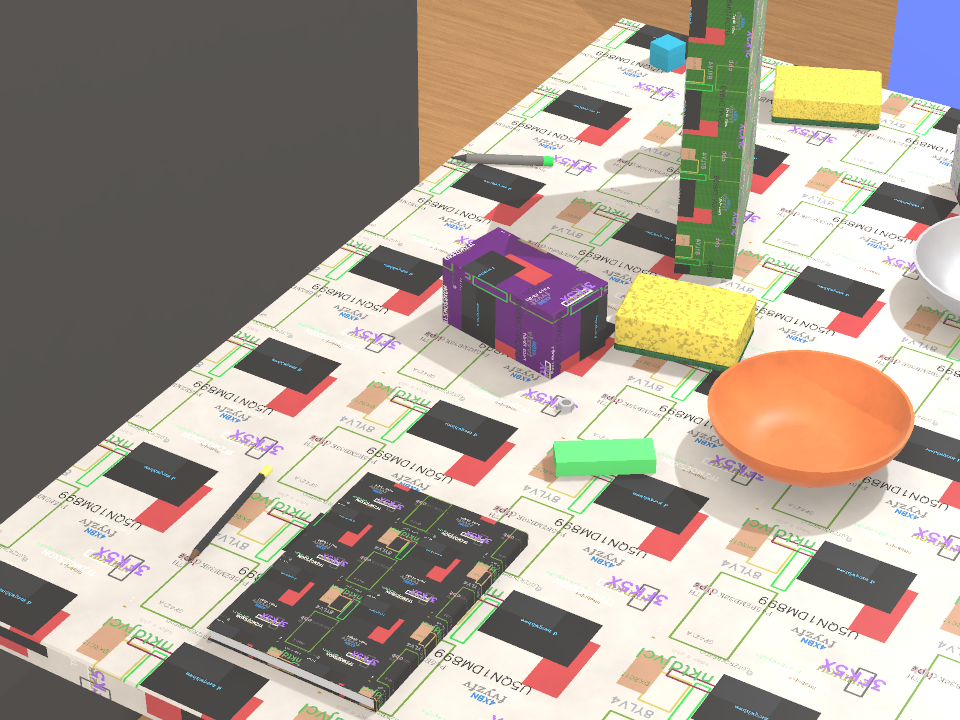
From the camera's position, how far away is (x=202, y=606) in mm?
1811

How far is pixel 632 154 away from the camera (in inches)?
94.26

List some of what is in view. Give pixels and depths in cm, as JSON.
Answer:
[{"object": "box", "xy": [525, 302], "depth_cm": 204.1}, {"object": "sponge", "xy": [827, 97], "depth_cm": 242.9}]

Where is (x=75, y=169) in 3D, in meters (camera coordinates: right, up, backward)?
(-0.410, 0.193, -2.320)

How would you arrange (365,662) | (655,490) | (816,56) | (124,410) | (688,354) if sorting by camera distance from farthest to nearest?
1. (816,56)
2. (124,410)
3. (688,354)
4. (655,490)
5. (365,662)

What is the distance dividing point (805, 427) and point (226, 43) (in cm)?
84.3

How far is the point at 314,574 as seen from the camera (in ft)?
5.99

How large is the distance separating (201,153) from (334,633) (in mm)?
882

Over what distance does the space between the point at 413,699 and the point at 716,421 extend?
0.40m

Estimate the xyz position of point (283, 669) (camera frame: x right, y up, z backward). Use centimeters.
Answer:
(-15.0, -23.7, -175.1)

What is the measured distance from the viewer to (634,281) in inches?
83.59

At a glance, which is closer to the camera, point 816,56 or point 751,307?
point 751,307

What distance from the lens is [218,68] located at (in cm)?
248.7

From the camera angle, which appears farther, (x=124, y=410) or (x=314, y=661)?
(x=124, y=410)

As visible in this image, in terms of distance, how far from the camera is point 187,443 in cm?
198.5

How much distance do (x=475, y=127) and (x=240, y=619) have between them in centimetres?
225.7

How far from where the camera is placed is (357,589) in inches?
71.25

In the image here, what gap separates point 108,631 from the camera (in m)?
1.79
